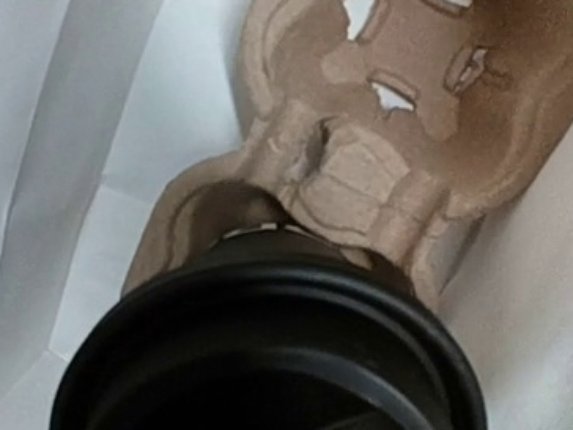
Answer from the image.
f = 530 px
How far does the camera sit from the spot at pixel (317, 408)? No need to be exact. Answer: 8 centimeters
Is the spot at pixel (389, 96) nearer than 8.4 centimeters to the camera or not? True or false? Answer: false
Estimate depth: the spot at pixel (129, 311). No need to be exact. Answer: 8 centimeters
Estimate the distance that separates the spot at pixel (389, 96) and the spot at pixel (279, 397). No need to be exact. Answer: 14 centimeters
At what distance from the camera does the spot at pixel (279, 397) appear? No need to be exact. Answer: 8 centimeters
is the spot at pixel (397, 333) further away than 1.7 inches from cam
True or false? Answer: true
